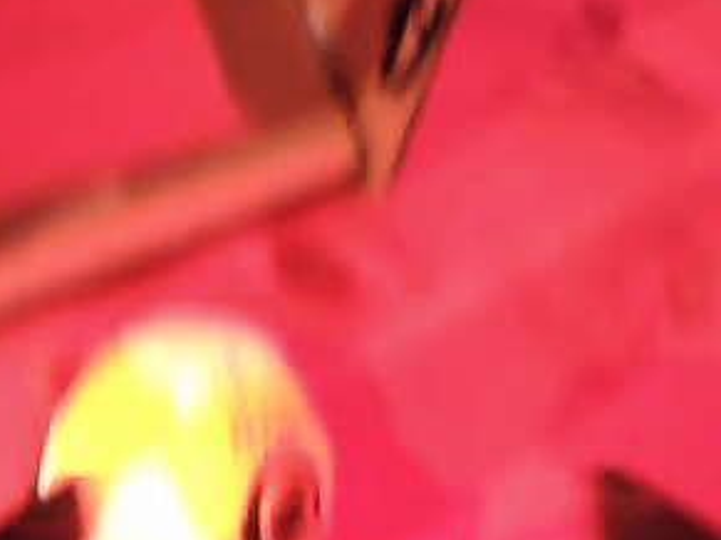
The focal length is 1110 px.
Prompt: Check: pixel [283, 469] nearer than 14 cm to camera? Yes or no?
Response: no

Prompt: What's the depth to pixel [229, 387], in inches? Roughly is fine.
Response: ~8 in

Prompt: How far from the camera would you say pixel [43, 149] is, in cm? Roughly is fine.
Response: ~25 cm

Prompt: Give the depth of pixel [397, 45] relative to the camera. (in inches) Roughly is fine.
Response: ~11 in

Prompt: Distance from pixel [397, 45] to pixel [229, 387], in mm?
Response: ~111 mm

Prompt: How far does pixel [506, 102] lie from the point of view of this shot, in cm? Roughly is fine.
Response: ~34 cm

